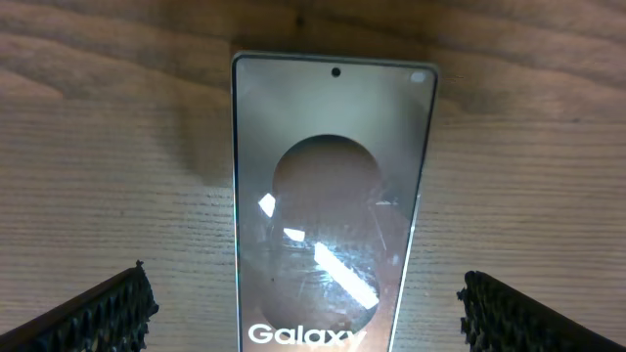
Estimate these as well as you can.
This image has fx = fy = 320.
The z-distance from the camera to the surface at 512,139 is 13.8cm.
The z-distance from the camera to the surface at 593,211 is 15.1cm.
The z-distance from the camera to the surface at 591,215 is 15.2cm.
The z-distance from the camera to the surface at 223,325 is 16.5cm.
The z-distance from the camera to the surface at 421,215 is 14.9cm.
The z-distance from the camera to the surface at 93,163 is 13.4cm.
